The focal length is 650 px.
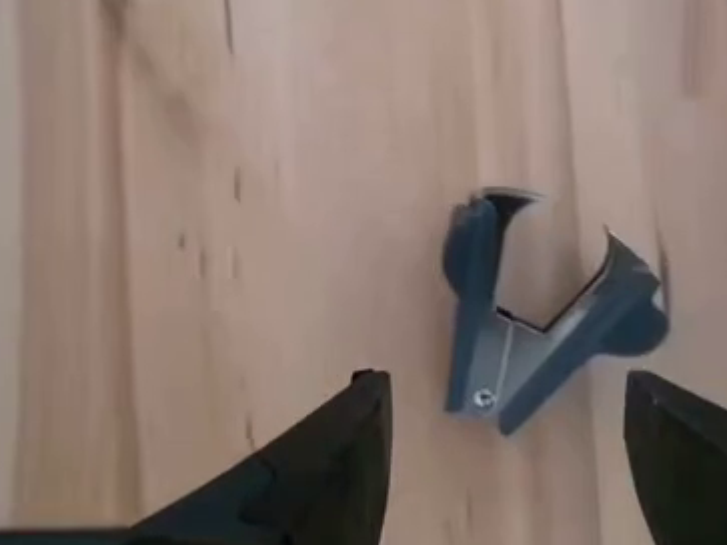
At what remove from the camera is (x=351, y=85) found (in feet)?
0.555

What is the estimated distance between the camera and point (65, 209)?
170mm

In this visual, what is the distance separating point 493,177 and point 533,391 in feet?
0.183

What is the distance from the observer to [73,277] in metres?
0.169

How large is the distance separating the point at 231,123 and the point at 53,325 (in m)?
0.066

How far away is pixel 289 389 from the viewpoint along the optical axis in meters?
0.164

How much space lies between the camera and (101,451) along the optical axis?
165 millimetres

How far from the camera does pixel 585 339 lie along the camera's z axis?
0.145m

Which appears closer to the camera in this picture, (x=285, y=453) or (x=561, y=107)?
(x=285, y=453)

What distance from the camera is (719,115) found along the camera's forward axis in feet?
0.537

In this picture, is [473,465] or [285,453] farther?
[473,465]

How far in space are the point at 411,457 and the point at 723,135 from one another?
119 millimetres

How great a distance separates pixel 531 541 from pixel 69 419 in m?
0.118

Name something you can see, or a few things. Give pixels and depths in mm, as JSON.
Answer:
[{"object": "grey staple remover", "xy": [533, 353], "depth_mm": 147}, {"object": "table", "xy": [47, 227], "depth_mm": 170}]

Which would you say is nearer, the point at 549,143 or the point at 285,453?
the point at 285,453

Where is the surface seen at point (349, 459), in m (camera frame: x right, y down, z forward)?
(-0.001, 0.022, 0.077)

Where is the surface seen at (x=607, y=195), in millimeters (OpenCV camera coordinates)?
(64, -20, 164)

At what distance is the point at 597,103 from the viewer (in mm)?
166
